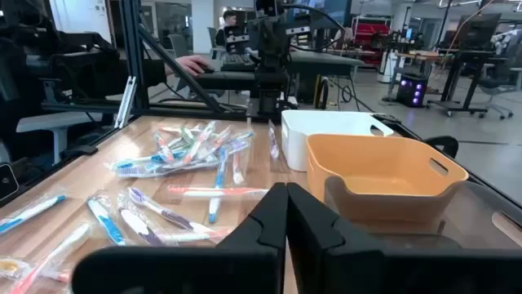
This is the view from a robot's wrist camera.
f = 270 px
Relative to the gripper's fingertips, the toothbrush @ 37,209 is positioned 0.304 meters to the left, 0.139 meters down and 0.196 meters forward.
